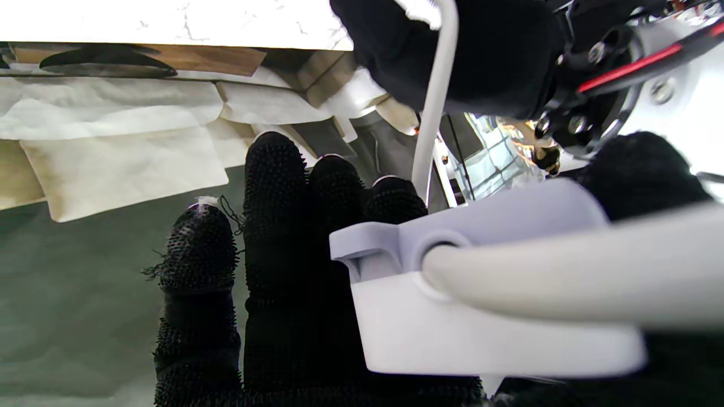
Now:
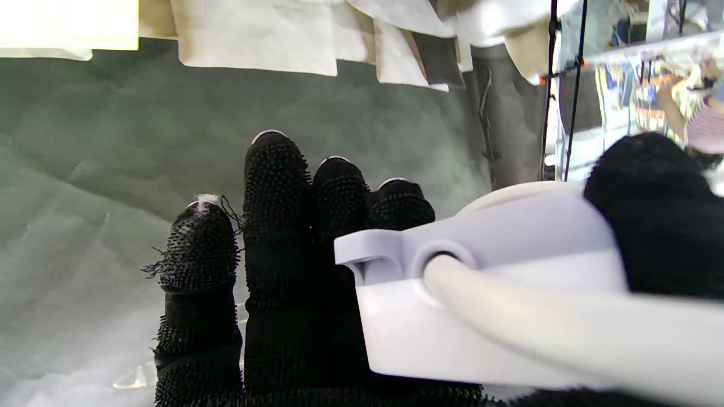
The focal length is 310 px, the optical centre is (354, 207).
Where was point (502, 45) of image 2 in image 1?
[375, 112]
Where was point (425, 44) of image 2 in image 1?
[307, 131]
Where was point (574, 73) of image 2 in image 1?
[444, 114]
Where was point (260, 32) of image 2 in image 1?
[138, 167]
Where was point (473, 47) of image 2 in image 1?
[352, 120]
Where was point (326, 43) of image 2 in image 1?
[210, 157]
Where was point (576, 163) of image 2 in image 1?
[476, 183]
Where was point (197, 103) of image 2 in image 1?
[79, 256]
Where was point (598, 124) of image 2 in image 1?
[480, 147]
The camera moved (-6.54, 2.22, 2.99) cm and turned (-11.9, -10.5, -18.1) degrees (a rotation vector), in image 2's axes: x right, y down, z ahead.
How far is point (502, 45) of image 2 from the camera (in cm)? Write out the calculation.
Match in image 1: (375, 112)
Lens distortion: small
With the camera's turn undone = (375, 112) rotated by (11.9, 10.5, 18.1) degrees = (481, 54)
Parallax in x = 481 - 502 = -21 px
Pixels from centre = 481 - 354 = 127 px
Depth = (focal length * move right - pixels from centre * move ahead) / parallax = (310 * (-6.54) - 127 * 2.99) / (-21) = (-2027.4 - 379.73) / (-21) = -2407.13 / (-21) = 114.6 cm
